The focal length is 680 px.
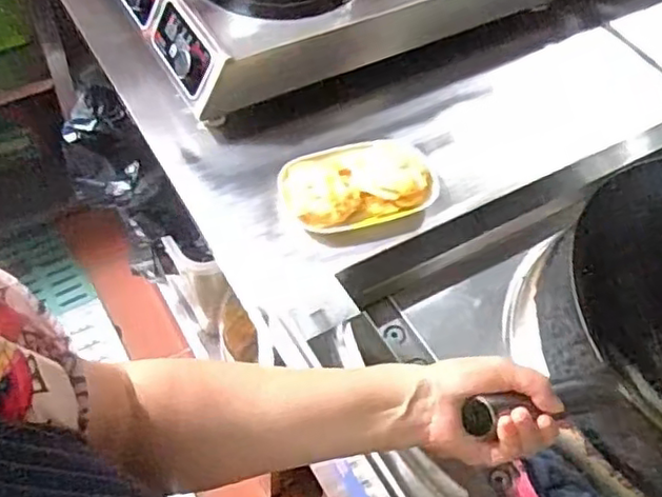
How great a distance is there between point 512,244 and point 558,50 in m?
0.55

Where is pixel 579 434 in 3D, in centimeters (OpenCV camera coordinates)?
(24.6, 18.4, 67.3)

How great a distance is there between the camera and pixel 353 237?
92.8cm

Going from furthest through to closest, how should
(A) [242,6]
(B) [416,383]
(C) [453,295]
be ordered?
(A) [242,6]
(C) [453,295]
(B) [416,383]

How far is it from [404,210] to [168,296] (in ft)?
2.21

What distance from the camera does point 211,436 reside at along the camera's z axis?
0.43 metres

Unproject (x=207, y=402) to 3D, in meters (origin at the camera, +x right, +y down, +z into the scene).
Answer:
(-0.079, 0.099, 0.437)

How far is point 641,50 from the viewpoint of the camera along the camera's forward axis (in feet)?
4.47

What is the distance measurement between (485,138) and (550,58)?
0.757 ft

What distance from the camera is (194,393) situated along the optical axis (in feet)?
1.43

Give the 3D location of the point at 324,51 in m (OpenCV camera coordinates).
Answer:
(-0.009, -0.297, 1.028)

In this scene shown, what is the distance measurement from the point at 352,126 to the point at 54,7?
769 millimetres

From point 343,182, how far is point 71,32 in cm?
84.7

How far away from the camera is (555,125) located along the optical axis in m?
1.17

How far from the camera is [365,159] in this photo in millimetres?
963

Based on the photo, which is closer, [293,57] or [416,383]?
[416,383]

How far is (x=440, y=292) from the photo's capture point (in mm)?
805

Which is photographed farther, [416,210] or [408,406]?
[416,210]

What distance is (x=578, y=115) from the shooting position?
3.901 ft

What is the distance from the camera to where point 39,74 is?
5.032 ft

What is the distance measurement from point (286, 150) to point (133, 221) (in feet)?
1.35

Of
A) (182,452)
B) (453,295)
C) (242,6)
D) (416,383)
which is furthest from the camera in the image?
(242,6)

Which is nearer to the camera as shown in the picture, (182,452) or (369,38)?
(182,452)
